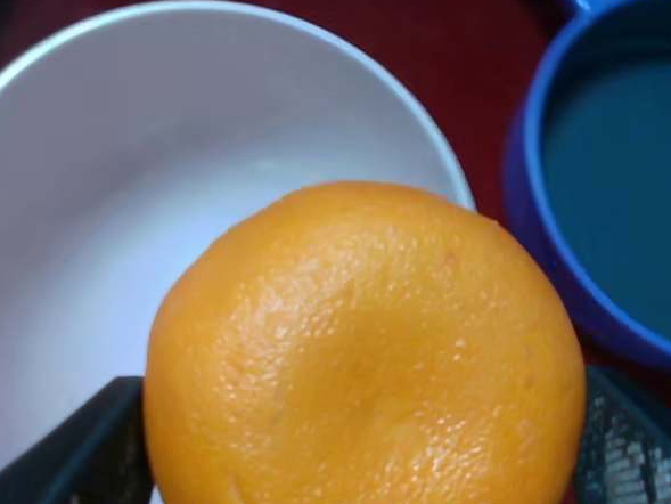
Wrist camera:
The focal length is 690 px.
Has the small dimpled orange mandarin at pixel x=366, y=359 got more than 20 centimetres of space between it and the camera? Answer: Nope.
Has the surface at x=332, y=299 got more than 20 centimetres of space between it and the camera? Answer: Nope.
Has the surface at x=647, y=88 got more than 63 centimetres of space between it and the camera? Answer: Nope.
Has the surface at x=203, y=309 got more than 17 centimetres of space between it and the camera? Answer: Nope.
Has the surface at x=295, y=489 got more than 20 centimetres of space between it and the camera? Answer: Nope.
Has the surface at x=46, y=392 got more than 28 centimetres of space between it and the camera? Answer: Nope.
